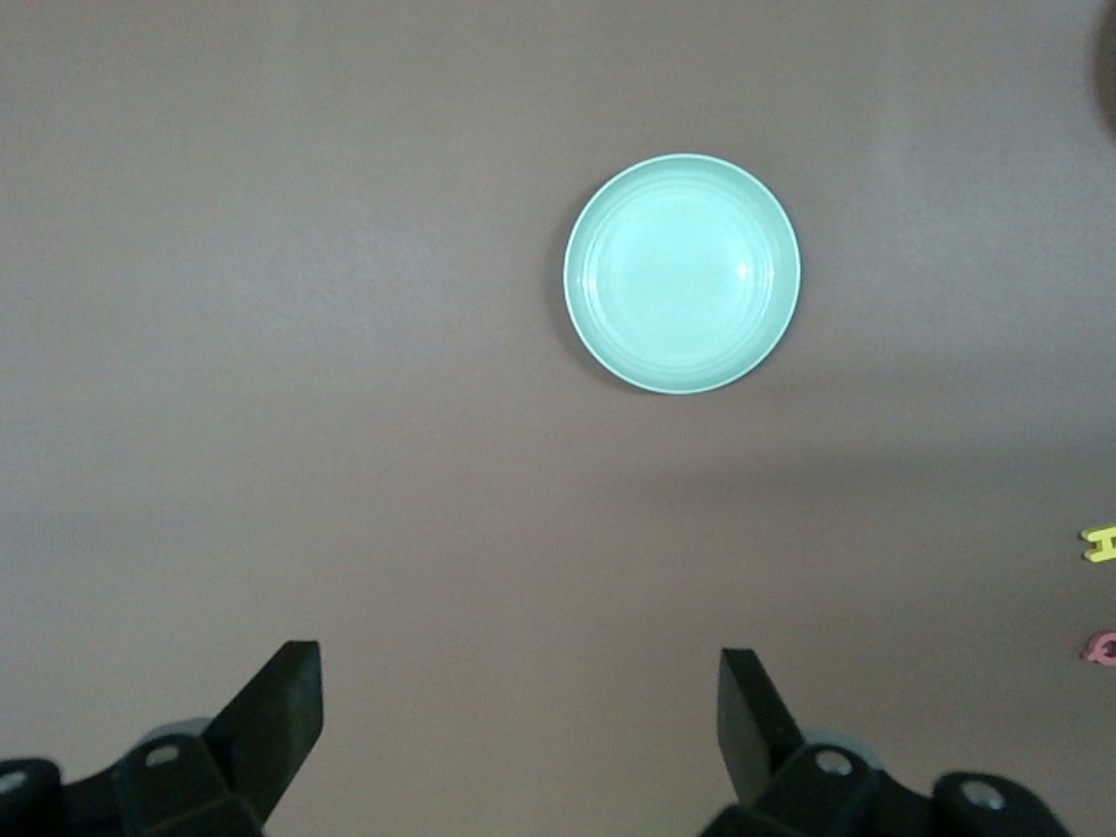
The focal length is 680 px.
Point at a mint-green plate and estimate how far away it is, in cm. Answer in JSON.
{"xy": [684, 269], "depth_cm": 58.8}
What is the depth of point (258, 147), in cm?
58.7
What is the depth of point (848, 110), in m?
0.57
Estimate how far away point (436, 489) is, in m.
0.63
